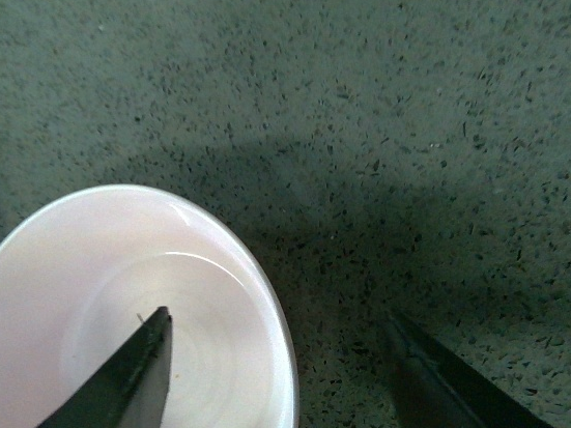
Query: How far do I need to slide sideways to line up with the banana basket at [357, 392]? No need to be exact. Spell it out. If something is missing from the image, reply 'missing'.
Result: missing
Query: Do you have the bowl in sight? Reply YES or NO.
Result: YES
